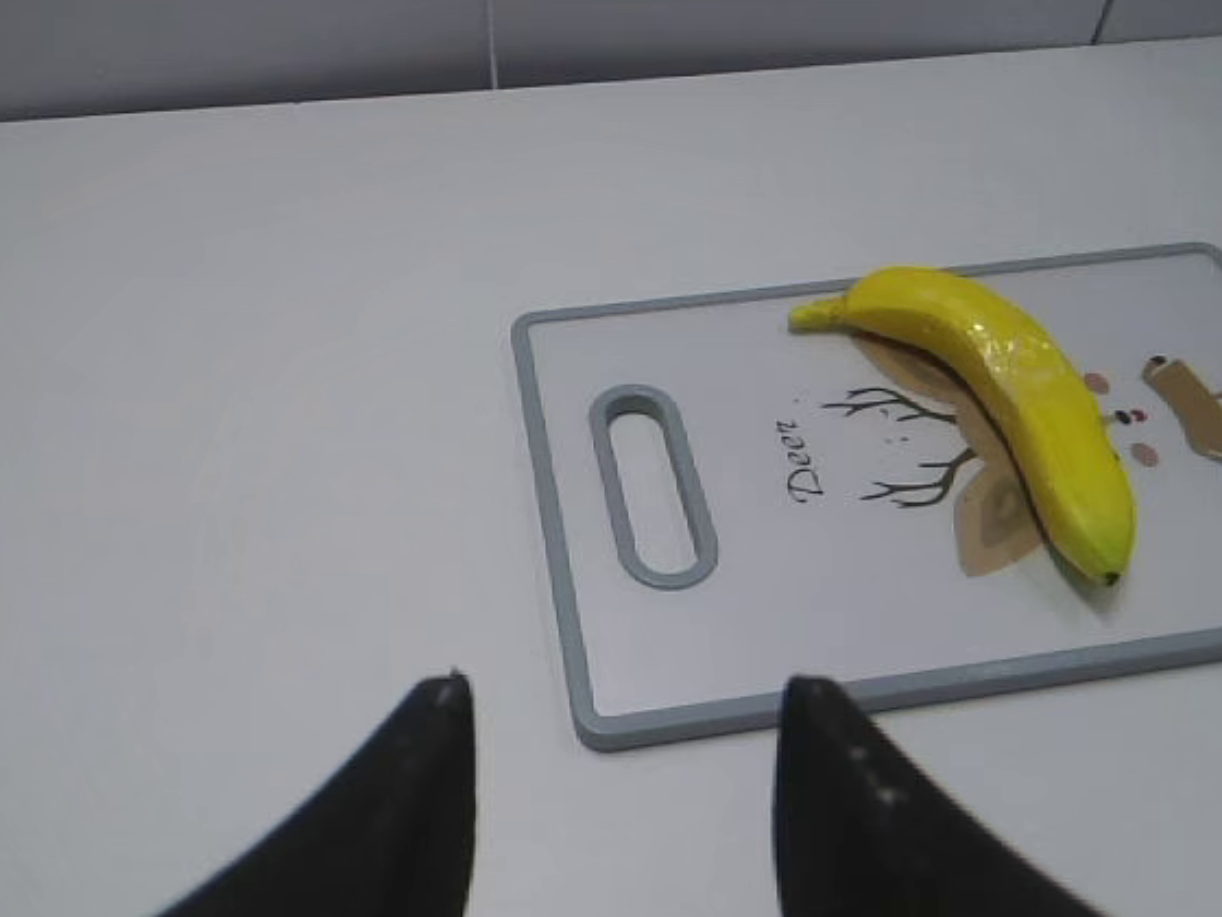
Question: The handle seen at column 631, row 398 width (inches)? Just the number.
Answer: 1.6

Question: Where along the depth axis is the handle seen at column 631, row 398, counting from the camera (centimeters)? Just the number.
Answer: 47.7

